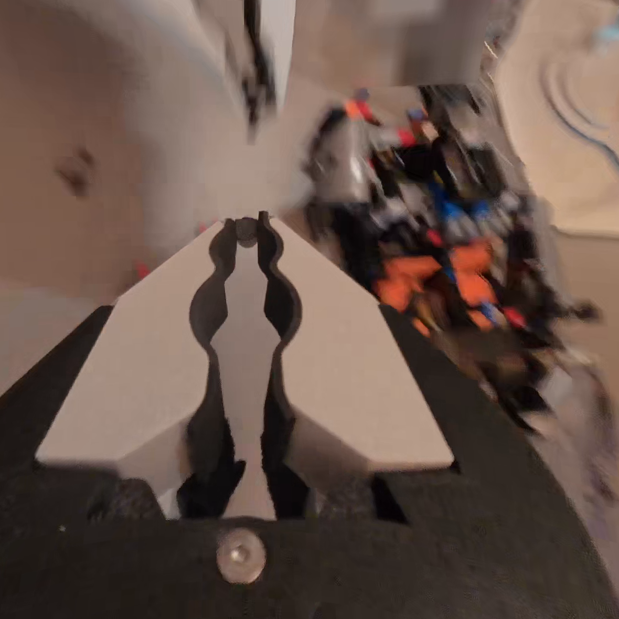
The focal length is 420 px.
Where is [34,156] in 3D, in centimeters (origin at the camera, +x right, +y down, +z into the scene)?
(-13.9, -7.8, 18.8)

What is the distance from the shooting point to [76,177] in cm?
19.1

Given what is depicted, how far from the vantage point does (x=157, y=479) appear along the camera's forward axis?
0.07 metres

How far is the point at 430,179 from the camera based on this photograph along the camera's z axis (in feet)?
0.73

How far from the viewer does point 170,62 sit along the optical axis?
8.93 inches

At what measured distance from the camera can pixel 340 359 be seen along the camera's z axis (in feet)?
0.28

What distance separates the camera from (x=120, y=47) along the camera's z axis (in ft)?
0.71

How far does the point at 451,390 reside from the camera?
8.2cm

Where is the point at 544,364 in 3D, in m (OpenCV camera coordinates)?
(0.107, 0.024, 0.222)

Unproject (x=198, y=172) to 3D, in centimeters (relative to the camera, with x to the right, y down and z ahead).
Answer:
(-6.2, -7.6, 21.9)

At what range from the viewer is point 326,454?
7.2 centimetres

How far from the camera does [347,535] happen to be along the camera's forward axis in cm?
5.6
